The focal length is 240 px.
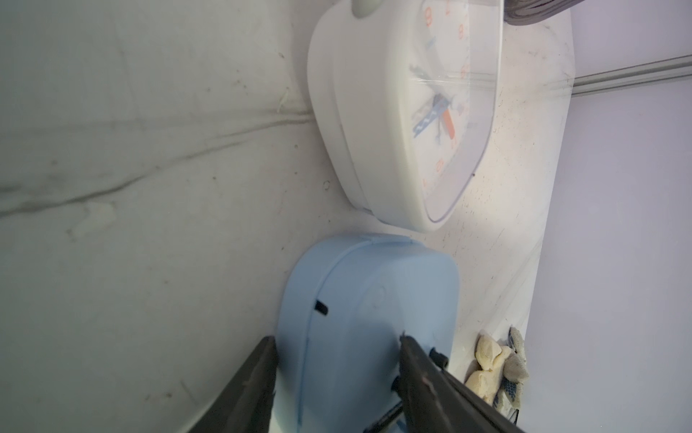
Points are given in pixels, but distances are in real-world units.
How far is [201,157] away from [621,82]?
855 millimetres

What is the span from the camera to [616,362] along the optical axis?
487 millimetres

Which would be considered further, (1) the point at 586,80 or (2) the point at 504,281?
(1) the point at 586,80

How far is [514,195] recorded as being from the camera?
333mm

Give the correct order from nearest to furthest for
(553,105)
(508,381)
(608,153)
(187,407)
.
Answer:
(187,407) → (508,381) → (553,105) → (608,153)

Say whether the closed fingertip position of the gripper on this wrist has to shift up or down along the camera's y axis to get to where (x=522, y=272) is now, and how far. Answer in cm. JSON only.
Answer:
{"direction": "down", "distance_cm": 4.7}

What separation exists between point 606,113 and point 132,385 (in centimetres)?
87.3

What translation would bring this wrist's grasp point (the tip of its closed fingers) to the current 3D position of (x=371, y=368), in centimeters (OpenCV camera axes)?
(1.1, 0.0, -1.1)

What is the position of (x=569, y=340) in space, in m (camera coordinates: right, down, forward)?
(0.508, 0.265, 0.538)

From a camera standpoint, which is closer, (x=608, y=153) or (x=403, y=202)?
(x=403, y=202)

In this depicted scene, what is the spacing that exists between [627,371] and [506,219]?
1.557ft

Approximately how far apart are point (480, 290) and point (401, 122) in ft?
0.918

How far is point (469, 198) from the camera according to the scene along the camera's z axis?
0.227 meters

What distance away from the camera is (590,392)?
0.505 metres

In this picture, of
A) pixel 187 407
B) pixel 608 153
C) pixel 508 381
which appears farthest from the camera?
pixel 608 153

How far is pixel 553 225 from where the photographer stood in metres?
0.589

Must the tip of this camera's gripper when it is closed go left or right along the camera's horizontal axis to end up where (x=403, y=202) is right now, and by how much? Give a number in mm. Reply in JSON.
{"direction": "right", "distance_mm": 22}

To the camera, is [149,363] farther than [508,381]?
No

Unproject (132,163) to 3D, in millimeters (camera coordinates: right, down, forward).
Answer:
(-56, -13, 65)

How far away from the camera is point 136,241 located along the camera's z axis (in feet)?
0.224

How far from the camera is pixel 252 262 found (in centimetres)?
9.2

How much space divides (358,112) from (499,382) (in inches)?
17.97

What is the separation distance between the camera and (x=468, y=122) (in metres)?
0.135

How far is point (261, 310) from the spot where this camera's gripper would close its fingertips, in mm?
35

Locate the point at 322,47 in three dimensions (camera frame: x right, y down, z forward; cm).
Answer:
(-0.6, -4.9, 7.7)

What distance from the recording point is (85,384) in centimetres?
6.5

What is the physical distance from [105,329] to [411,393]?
9.5 cm
